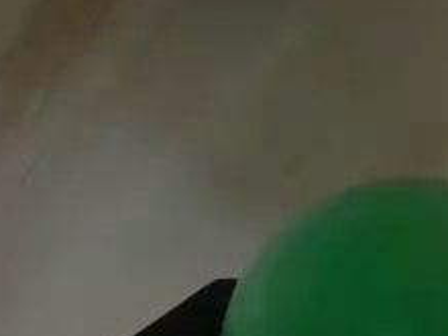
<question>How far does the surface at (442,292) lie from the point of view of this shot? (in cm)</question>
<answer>Roughly 6.9 cm.</answer>
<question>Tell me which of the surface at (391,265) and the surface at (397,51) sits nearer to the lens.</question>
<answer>The closer one is the surface at (391,265).</answer>
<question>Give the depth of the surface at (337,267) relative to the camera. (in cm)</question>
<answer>It's about 7.4 cm away.</answer>
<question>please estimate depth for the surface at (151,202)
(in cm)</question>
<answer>11.9 cm, roughly.</answer>
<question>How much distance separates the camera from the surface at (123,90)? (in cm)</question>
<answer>The depth is 10.9 cm.</answer>
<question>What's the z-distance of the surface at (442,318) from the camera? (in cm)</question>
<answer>6.7 cm from the camera.</answer>
